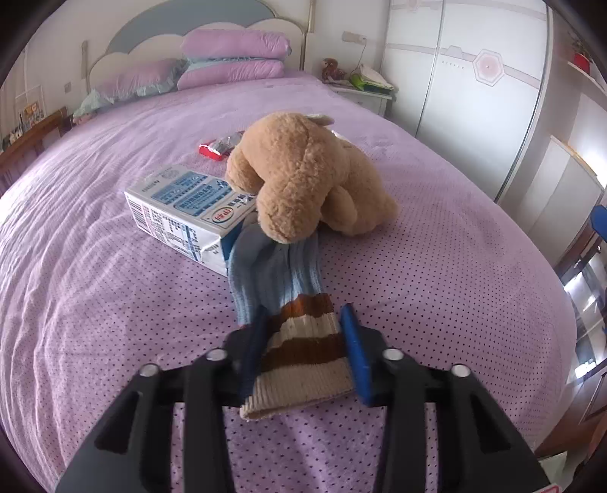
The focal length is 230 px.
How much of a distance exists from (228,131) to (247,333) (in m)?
0.344

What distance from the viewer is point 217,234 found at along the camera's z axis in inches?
4.68

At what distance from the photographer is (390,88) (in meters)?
1.281

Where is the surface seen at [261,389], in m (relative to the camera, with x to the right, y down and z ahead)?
(-0.018, 0.055, 0.083)

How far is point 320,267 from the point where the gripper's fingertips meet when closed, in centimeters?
3.4

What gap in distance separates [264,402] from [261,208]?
0.086 metres

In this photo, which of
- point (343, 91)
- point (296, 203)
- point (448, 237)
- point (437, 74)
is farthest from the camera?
point (343, 91)

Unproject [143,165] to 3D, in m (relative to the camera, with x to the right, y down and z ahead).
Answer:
(-0.227, -0.125, 0.255)

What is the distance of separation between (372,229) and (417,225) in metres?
0.048

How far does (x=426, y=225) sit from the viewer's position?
18.7 centimetres

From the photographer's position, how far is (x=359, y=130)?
37.7 cm

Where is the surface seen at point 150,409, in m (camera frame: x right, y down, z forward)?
(-0.045, 0.045, 0.045)

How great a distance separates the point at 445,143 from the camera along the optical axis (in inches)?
39.67

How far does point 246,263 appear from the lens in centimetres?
12.7

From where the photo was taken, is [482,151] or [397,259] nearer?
[397,259]

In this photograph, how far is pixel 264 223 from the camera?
0.357 ft

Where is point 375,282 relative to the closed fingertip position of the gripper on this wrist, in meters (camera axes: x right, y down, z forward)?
(0.044, -0.017, 0.011)

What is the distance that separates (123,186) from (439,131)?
4.641ft

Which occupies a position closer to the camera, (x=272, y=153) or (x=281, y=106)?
(x=272, y=153)

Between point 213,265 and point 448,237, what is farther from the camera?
point 448,237

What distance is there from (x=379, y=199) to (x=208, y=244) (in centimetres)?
11.4

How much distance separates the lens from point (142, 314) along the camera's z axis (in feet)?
0.373

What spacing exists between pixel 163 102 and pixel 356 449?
44.91 inches

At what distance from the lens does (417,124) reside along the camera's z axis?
119.3 centimetres

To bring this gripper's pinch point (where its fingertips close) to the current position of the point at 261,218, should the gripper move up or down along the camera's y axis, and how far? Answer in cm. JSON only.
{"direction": "up", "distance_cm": 5.2}

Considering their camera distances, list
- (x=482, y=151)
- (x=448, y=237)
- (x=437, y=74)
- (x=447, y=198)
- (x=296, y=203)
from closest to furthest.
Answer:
(x=296, y=203)
(x=448, y=237)
(x=447, y=198)
(x=482, y=151)
(x=437, y=74)

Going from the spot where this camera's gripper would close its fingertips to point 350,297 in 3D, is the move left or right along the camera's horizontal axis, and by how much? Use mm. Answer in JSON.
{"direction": "right", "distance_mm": 27}
